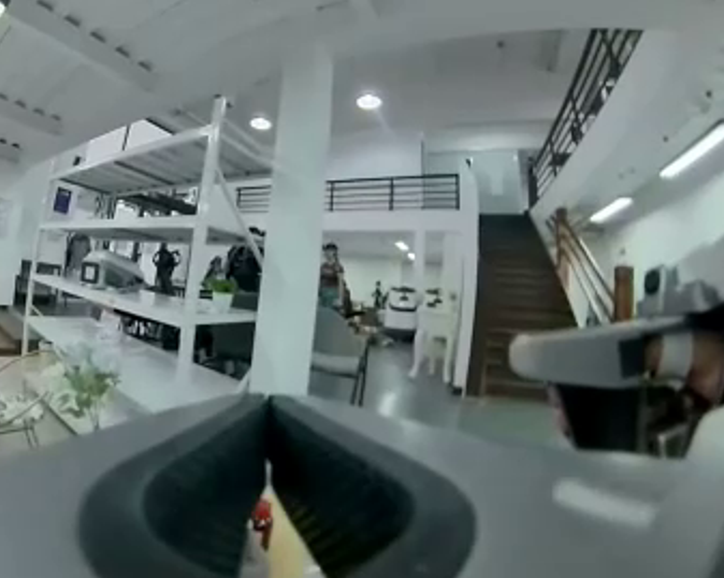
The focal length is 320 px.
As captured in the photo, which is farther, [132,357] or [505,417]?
[505,417]

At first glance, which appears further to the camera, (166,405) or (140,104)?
(140,104)

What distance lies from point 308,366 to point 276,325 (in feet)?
1.05

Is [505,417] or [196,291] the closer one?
[196,291]

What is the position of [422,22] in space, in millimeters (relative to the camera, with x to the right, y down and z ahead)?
(421, -1396, 1456)

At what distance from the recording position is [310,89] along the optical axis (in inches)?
61.92

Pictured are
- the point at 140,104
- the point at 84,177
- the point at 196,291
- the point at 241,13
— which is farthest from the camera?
the point at 140,104

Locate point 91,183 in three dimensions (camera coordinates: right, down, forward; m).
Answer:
(-2.151, -0.815, 1.907)

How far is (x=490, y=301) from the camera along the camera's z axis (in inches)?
124.91

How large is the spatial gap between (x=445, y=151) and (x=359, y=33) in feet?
23.58

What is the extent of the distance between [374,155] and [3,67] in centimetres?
741.5

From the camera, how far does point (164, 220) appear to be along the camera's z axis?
1.22m

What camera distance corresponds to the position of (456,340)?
11.706 feet

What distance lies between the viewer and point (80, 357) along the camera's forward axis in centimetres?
49.4

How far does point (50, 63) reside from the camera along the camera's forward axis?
58.09 inches

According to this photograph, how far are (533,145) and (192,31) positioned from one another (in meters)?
8.33

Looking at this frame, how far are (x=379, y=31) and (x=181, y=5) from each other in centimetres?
127.1

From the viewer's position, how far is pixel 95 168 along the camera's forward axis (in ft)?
5.11

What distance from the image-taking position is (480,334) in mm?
3166

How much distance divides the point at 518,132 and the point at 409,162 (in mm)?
2985

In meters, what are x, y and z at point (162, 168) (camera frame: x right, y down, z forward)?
(-1.213, -0.739, 1.644)

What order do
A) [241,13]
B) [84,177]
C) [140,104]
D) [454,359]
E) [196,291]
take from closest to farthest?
[196,291], [241,13], [84,177], [140,104], [454,359]

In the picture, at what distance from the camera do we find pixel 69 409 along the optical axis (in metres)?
0.50
